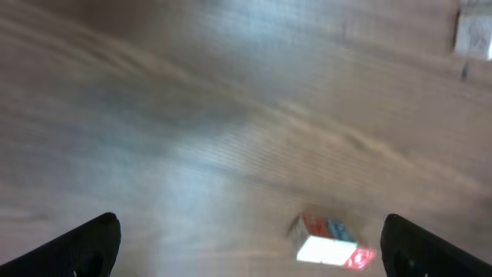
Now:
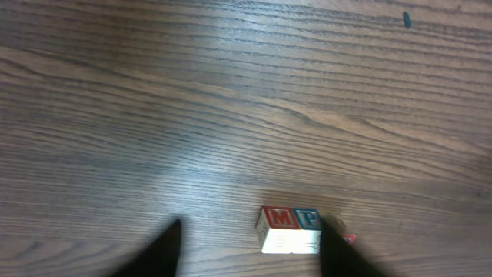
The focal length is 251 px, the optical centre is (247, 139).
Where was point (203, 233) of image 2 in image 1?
[242, 231]
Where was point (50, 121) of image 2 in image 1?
[142, 113]
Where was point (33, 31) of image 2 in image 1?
[156, 32]
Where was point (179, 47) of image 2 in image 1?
[274, 67]
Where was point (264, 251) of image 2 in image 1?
[298, 257]
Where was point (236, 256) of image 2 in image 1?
[263, 256]
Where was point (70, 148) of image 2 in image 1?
[152, 139]
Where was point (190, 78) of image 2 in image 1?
[275, 94]
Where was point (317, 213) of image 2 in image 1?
[344, 227]
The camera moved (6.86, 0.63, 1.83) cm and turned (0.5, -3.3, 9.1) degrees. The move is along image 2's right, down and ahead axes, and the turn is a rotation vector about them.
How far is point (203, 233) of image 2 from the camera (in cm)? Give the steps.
In image 1: (242, 231)
Lens distortion: small
Corrected for the turn = (242, 231) rotated by (-0.5, 3.3, -9.1) degrees = (271, 232)
Shift in x = 271 − 203 = 68 px
Pixels from centre = 271 − 247 = 24 px
Depth = (focal length × move right − pixels from centre × move ahead) ÷ shift = (251 × 6.86 − 24 × 1.83) ÷ 68 = (1721.86 − 43.92) ÷ 68 = 1677.94 ÷ 68 = 24.7 cm
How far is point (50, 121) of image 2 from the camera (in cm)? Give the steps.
In image 1: (142, 113)
Lens distortion: small
Corrected for the turn = (142, 113) rotated by (-0.5, 3.3, -9.1) degrees = (156, 131)
Shift in x = 156 − 50 = 106 px
Pixels from centre = 156 − 247 = -91 px
Depth = (focal length × move right − pixels from centre × move ahead) ÷ shift = (251 × 6.86 − (-91) × 1.83) ÷ 106 = (1721.86 − (-166.53)) ÷ 106 = 1888.39 ÷ 106 = 17.8 cm
